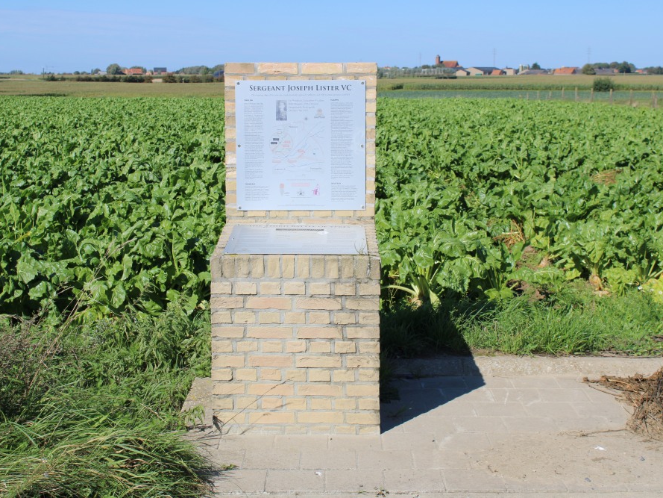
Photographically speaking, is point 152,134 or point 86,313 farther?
point 152,134

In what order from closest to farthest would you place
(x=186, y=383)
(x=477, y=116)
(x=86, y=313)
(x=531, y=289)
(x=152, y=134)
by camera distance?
(x=186, y=383)
(x=86, y=313)
(x=531, y=289)
(x=152, y=134)
(x=477, y=116)

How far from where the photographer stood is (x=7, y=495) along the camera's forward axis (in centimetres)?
337

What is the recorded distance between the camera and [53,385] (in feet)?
14.3

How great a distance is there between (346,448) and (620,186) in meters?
6.96

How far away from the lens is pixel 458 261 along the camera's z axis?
22.1ft

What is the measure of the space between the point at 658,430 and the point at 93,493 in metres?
3.17

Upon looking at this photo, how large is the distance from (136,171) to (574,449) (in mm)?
10291

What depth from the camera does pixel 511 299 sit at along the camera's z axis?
6.79 meters

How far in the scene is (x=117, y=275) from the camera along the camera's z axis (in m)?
6.38

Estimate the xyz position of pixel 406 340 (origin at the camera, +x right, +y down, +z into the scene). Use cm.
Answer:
(58, 71, 595)

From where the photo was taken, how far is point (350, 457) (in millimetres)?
4233

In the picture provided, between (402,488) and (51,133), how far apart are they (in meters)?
20.6

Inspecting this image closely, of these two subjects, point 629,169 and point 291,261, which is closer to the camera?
point 291,261

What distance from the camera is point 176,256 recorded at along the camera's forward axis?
663 cm

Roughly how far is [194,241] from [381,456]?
3249 millimetres

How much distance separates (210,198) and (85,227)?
2.42 meters

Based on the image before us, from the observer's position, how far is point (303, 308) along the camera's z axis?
14.3ft

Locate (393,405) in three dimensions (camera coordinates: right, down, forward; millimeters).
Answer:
(399, 1007, 4973)

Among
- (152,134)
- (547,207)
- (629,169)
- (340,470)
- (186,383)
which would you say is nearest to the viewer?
(340,470)

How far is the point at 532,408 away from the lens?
4904mm

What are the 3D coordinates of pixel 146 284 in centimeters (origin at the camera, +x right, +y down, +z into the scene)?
(-152, 29, 628)
